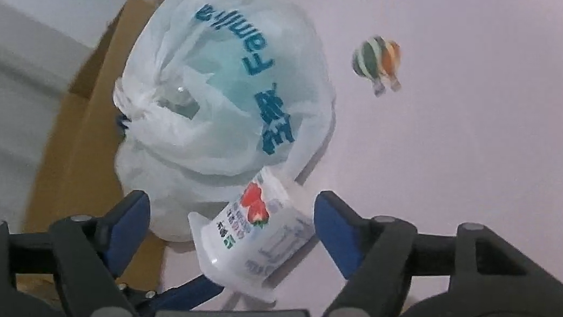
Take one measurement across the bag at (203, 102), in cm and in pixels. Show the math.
True span ≈ 19.5 cm
Edge pixels: (116, 154), (318, 35)
Apparent span = √((318 − 116)² + (154 − 35)²) = 234 px
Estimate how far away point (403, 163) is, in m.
0.203
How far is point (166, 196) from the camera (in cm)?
30.0
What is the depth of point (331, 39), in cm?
30.7
